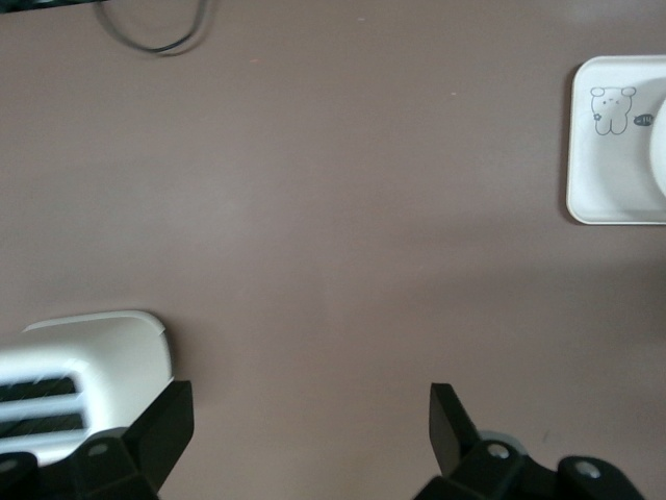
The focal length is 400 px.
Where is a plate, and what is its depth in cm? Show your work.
Pixel: (618, 120)
Opposite edges: (616, 56), (616, 223)
Size in the image = 223 - 56 = 167 px
True size ≈ 22.2 cm
Distance = focal length * true size / size in the image = 400 * 22.2 / 167 = 53.2 cm
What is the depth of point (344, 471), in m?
0.600
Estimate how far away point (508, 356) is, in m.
0.579
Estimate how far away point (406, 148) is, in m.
0.555
